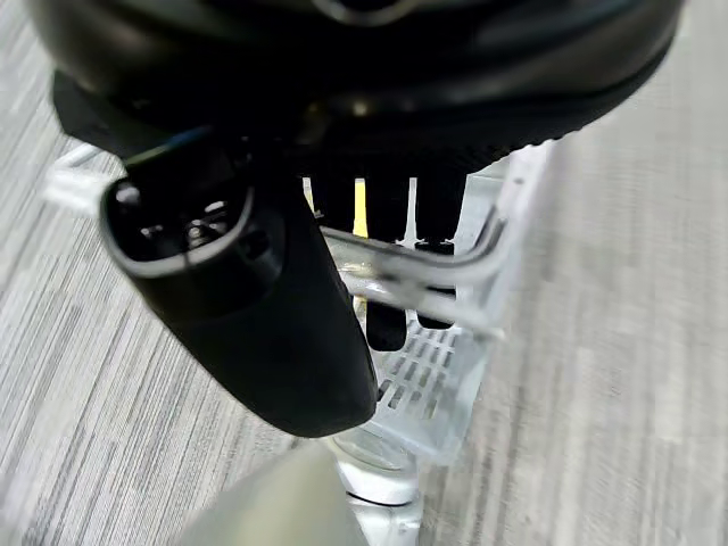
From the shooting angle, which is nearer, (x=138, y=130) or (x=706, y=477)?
(x=138, y=130)

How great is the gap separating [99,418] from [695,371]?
1064 mm

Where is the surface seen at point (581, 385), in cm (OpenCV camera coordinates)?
(35.3, 16.2, 55.2)

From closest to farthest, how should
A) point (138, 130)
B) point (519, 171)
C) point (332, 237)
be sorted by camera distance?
point (138, 130)
point (332, 237)
point (519, 171)

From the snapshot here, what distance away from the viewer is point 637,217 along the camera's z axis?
0.61m

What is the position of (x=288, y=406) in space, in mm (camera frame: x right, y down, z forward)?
(-17, 29, 81)

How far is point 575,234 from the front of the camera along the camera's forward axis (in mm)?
625

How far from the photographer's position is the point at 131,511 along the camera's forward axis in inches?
24.17

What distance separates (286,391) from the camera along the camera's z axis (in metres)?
0.08

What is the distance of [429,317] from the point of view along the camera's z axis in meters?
0.12

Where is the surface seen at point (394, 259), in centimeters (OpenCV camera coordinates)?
(1.0, -0.8, 10.7)

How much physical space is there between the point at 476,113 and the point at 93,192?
0.29 meters

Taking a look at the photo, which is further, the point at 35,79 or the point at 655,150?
the point at 35,79

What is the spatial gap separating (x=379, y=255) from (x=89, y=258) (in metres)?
0.97

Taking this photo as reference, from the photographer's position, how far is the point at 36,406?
2.358 feet

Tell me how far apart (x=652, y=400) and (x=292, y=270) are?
0.68 metres

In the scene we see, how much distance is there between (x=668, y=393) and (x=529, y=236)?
0.33 meters

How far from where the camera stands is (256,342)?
0.07m

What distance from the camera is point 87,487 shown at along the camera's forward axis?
2.111 feet

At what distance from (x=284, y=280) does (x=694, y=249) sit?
0.78m

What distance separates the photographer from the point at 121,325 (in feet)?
2.44

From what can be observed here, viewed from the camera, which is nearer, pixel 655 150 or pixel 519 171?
pixel 519 171

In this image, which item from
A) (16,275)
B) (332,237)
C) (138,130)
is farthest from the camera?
(16,275)
